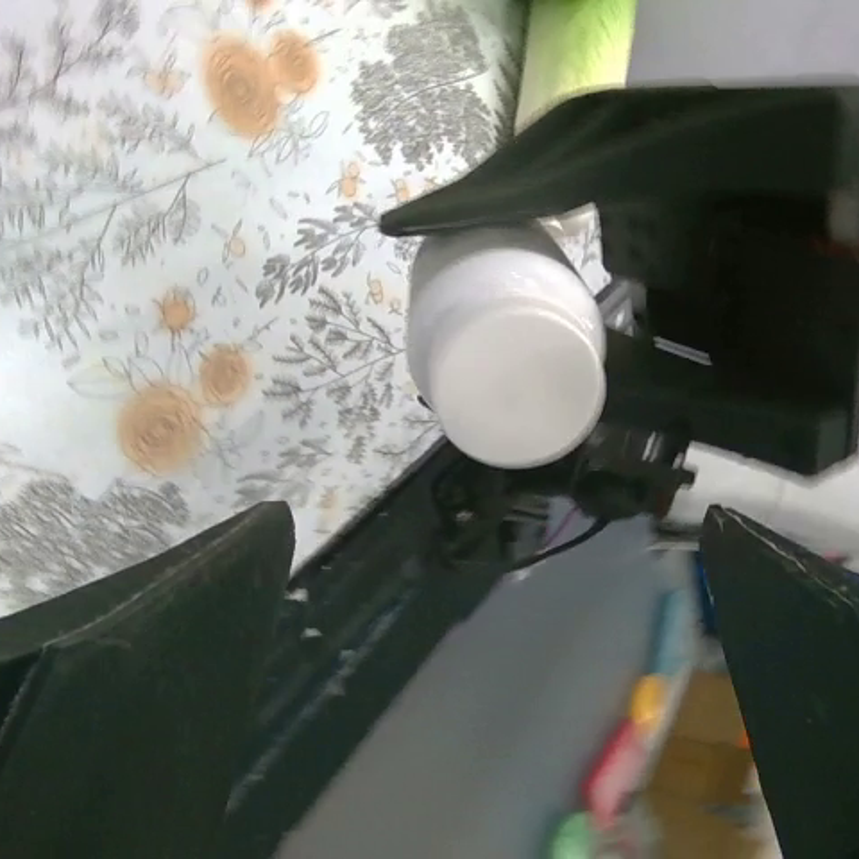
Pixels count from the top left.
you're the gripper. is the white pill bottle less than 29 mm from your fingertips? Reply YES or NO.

NO

